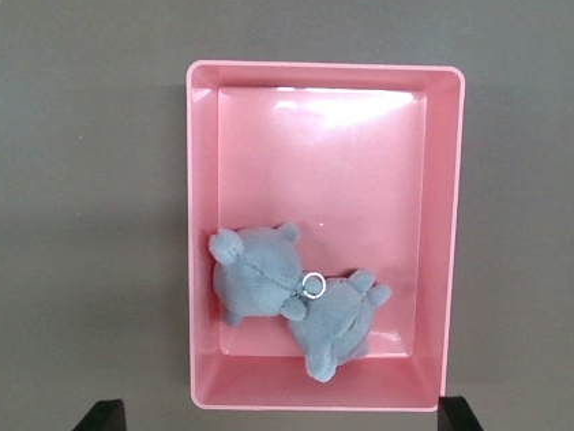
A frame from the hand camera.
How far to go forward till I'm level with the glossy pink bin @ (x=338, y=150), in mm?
Roughly 409 mm ahead of the tips.
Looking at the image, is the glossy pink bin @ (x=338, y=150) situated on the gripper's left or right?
That's right.
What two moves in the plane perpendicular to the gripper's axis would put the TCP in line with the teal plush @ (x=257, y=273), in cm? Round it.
The in-plane displacement from the gripper axis to the teal plush @ (x=257, y=273) amounts to 4 cm to the left and 4 cm down.
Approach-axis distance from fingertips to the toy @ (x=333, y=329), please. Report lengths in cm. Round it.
About 35 cm, forward only.
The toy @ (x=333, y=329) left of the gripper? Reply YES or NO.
NO
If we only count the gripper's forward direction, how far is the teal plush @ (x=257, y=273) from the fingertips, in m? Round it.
Around 0.34 m to go.
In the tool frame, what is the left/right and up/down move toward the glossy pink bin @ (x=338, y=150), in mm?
Move the gripper 38 mm to the right and 81 mm up.
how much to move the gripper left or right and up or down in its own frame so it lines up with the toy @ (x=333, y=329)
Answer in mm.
Aligning the claw with the toy @ (x=333, y=329) in the gripper's own frame takes 30 mm to the right and 94 mm down.
